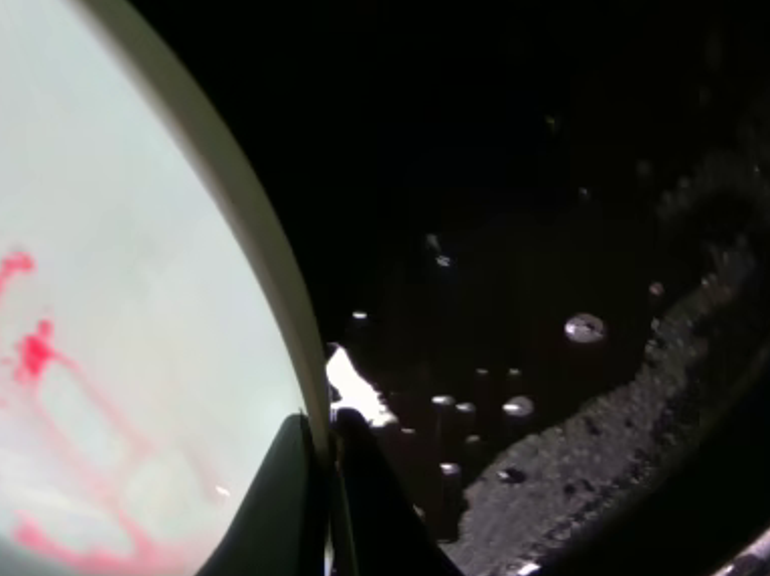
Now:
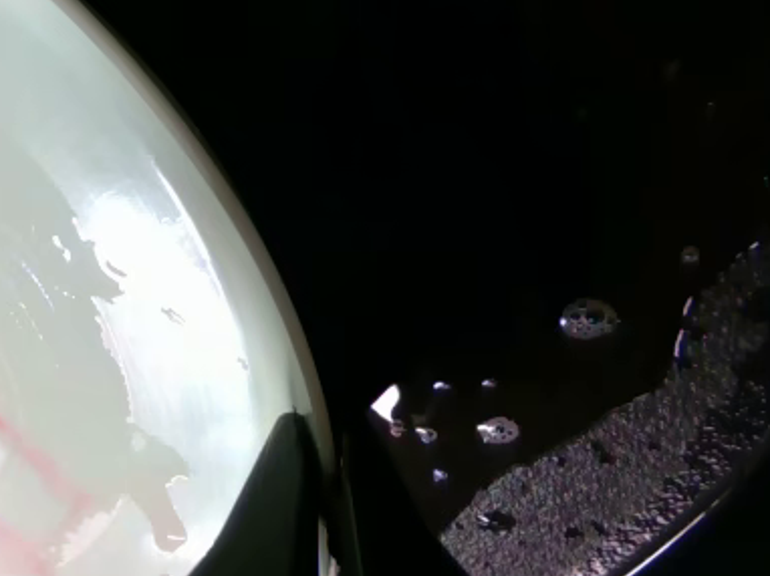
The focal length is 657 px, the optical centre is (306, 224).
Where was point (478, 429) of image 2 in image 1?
[505, 406]
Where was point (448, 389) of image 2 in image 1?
[486, 374]
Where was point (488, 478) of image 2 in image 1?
[508, 443]
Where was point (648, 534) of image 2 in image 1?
[623, 491]
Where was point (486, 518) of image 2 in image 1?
[505, 474]
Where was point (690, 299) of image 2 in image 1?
[655, 318]
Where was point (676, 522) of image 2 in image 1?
[644, 483]
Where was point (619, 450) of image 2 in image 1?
[604, 425]
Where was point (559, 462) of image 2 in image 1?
[560, 432]
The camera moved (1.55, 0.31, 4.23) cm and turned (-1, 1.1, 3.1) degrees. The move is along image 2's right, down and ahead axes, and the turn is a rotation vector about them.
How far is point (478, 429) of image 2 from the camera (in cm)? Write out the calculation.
Match in image 1: (505, 406)
Lens distortion: small
With the camera's turn undone = (505, 406) rotated by (1, -1.1, -3.1) degrees = (500, 382)
Parallax in y = 382 - 429 = -47 px
Pixels from centre = 382 - 224 = 158 px
Depth = (focal length × move down - pixels from centre × move ahead) / parallax = (657 × 0.31 - 158 × 4.23) / (-47) = (203.67 - 668.34) / (-47) = -464.67 / (-47) = 9.9 cm
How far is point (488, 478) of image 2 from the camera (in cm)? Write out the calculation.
Match in image 1: (508, 443)
Lens distortion: small
With the camera's turn undone = (508, 443) rotated by (1, -1.1, -3.1) degrees = (504, 418)
Parallax in y = 418 - 478 = -60 px
Pixels from centre = 418 - 224 = 194 px
Depth = (focal length × move down - pixels from centre × move ahead) / parallax = (657 × 0.31 - 194 × 4.23) / (-60) = (203.67 - 820.62) / (-60) = -616.95 / (-60) = 10.3 cm
